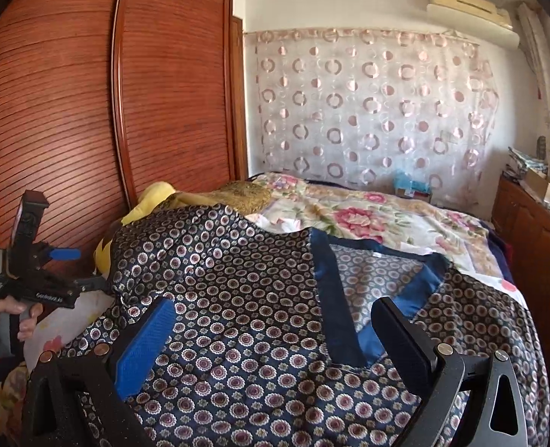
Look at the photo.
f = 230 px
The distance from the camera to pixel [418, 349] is 6.3 cm.
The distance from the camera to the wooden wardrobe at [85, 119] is 53.9 cm.
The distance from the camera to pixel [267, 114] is 204.9 cm.
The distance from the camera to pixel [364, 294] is 27.1 cm.
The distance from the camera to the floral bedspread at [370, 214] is 109.6 cm.
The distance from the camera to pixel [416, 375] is 5.9 cm.
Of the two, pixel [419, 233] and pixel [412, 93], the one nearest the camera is pixel [419, 233].
